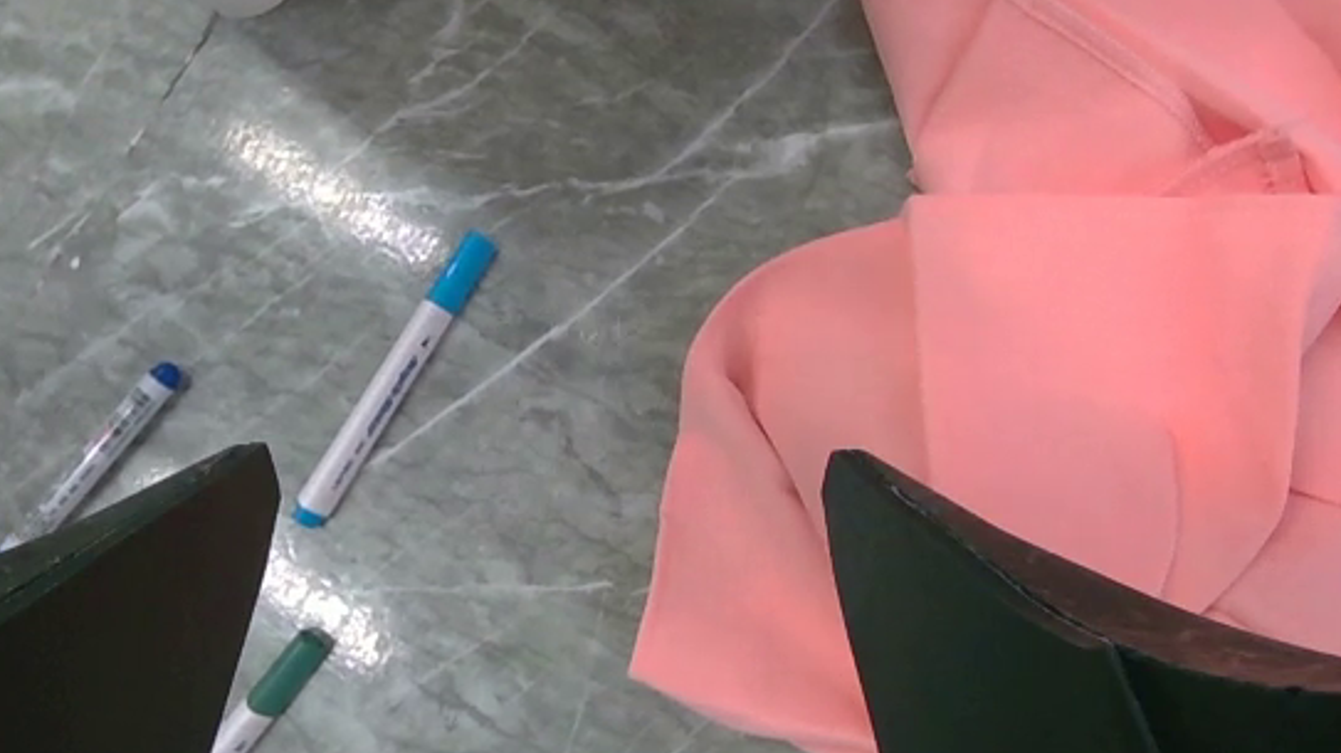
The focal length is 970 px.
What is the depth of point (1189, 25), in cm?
32.1
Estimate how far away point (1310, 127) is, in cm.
29.1
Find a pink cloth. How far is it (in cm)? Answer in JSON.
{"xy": [1092, 332], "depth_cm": 29.0}
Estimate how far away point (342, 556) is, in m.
0.352
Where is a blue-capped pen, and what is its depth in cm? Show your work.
Position in the image: (463, 275)
Endpoints: (301, 524), (484, 237)
Size in the image = √((484 − 301)² + (524 − 237)²) = 340 px
Actual size ≈ 12.3 cm
Distance from the camera = focal length × actual size / size in the image = 970 × 12.3 / 340 = 35.1 cm
